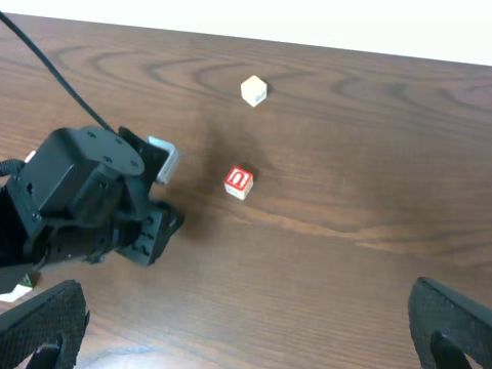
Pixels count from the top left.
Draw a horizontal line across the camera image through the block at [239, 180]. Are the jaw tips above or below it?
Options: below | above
below
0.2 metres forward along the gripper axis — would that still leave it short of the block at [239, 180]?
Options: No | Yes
Yes
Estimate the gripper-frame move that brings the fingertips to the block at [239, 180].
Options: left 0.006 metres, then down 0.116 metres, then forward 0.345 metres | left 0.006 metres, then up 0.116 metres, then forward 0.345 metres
left 0.006 metres, then down 0.116 metres, then forward 0.345 metres
